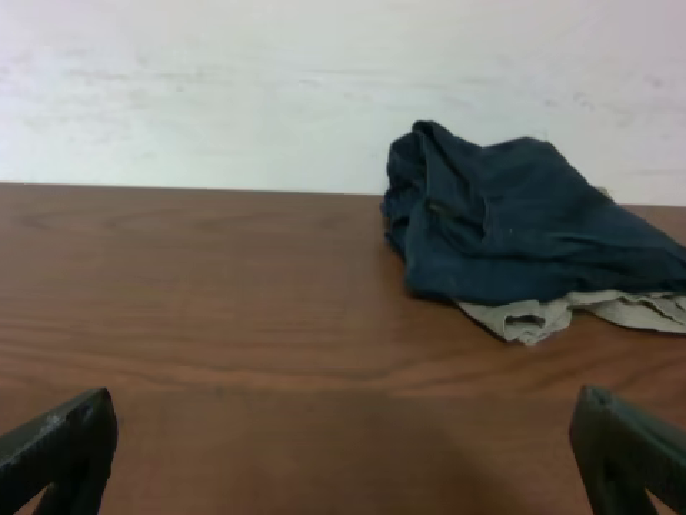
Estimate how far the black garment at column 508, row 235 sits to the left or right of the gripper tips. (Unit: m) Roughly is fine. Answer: right 0.14 metres
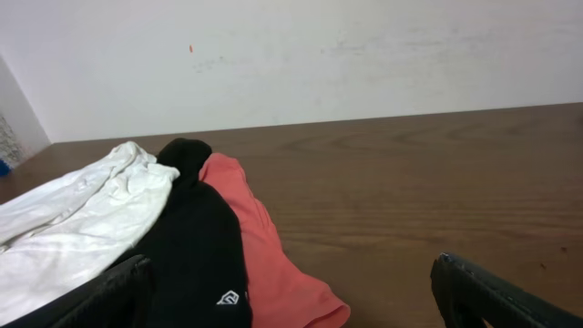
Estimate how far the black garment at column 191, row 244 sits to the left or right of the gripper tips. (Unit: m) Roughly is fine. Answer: left 0.11 metres
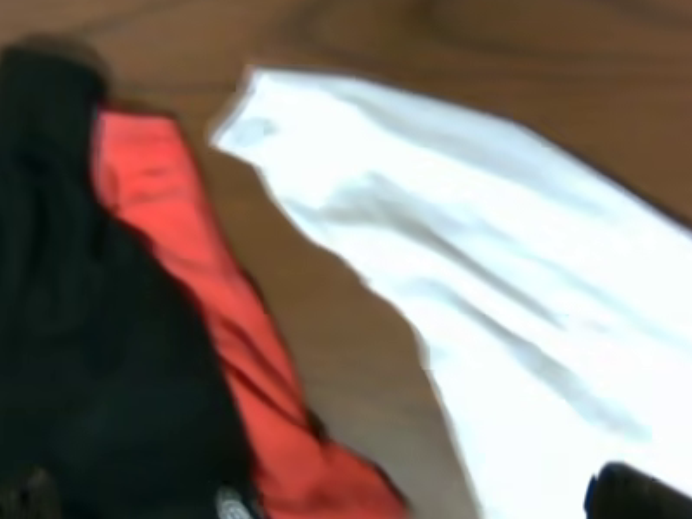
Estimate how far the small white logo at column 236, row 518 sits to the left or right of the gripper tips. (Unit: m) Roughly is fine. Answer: left 0.05 metres
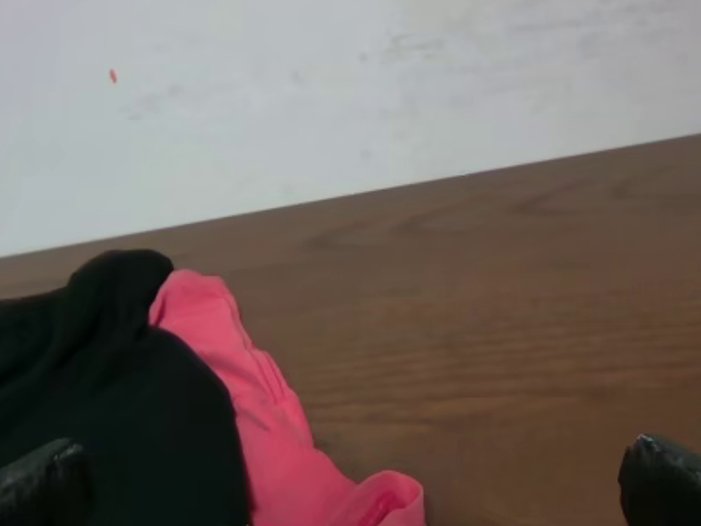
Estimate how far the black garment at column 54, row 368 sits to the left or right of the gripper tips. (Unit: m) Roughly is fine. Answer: left 0.22 metres
